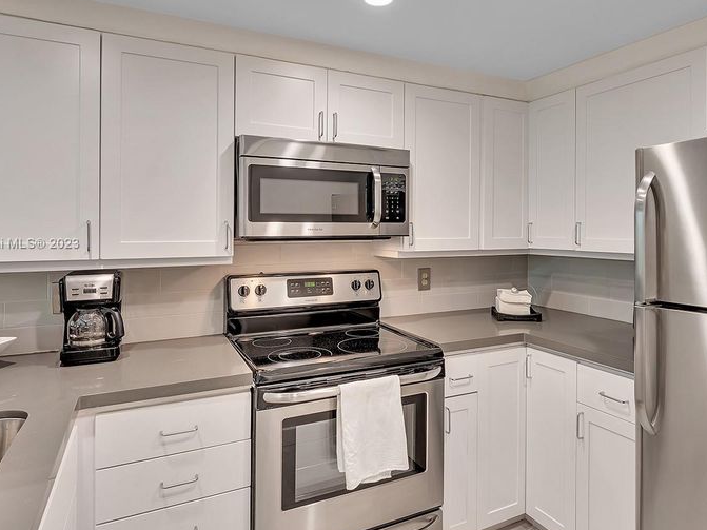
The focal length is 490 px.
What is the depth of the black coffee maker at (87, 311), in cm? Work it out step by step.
Edge pixels: (91, 270), (91, 363)
Real span ≈ 34.2 cm
Span in the image = 363 - 270 = 93 px
Depth = focal length · real span / span in the image = 490 · 34.2 / 93 = 180.2 cm
